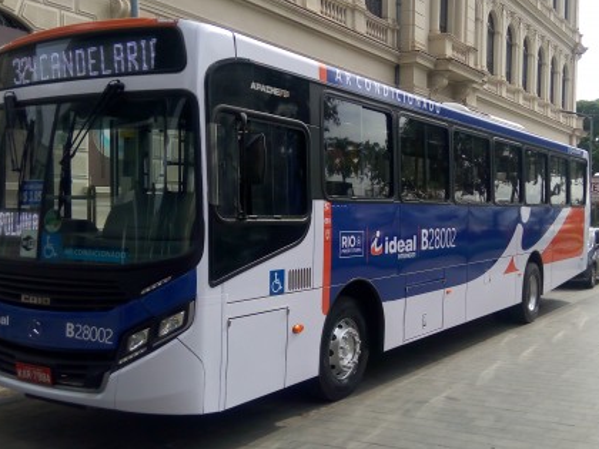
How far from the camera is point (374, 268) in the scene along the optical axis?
7618 mm

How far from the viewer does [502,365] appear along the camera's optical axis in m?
8.94

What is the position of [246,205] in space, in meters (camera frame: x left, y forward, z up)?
(0.41, 5.73, 0.14)

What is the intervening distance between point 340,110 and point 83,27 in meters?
2.48

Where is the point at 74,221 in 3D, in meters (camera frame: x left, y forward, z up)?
(1.68, 5.60, 0.02)

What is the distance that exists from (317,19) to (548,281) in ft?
31.8

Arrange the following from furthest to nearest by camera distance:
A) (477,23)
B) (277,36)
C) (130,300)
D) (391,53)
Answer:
1. (477,23)
2. (391,53)
3. (277,36)
4. (130,300)

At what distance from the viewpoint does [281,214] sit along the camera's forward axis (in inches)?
245

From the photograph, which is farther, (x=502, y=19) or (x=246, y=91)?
(x=502, y=19)

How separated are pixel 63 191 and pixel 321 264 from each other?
92.8 inches

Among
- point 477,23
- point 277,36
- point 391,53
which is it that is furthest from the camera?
point 477,23

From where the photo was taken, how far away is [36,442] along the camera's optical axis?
242 inches

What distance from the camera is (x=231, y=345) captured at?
220 inches

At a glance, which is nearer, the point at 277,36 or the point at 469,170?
the point at 469,170

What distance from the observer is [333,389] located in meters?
7.17

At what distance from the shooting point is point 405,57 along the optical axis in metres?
23.5

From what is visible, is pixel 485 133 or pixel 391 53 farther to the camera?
pixel 391 53

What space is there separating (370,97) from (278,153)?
1.80 m

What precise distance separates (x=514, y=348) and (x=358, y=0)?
1397 cm

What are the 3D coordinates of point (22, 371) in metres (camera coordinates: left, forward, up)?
(2.15, 5.78, -1.15)

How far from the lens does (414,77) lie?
23781 millimetres

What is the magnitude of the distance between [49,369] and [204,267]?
1.47m

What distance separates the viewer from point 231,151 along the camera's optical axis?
18.4ft
